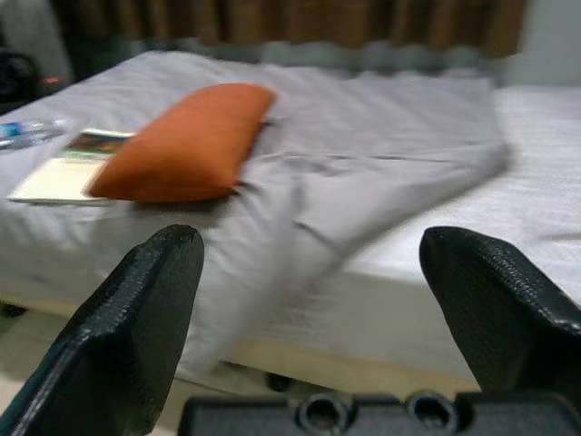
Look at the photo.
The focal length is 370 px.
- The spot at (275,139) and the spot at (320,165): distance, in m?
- 0.221 metres
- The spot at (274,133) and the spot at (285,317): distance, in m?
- 0.438 metres
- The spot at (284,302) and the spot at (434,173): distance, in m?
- 0.320 metres
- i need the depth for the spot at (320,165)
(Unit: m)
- 0.627 metres
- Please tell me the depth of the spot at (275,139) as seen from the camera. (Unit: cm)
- 81.4 centimetres
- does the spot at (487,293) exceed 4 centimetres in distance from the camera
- Yes
